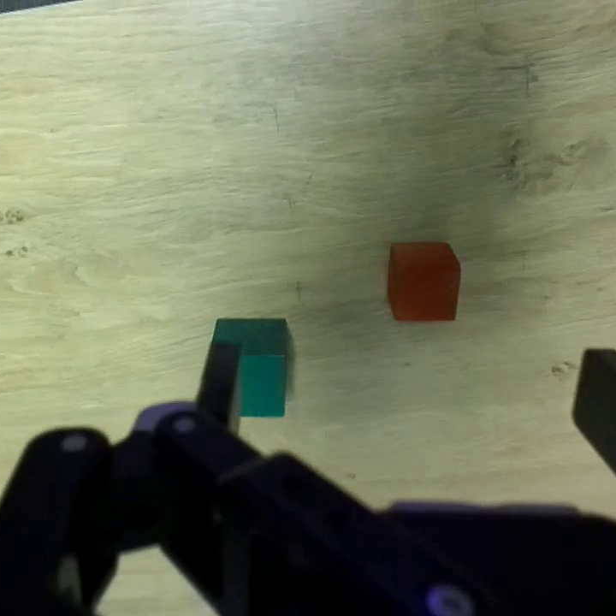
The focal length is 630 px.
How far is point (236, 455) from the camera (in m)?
0.10
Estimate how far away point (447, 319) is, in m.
0.41
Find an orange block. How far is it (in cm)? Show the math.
Pixel: (423, 281)
Endpoints: (423, 242), (423, 321)
Span in the image = 321 - 242 = 79 px
Actual span ≈ 5.2 cm
Depth = focal length × actual span / span in the image = 630 × 5.2 / 79 = 41.5 cm
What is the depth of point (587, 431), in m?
0.15
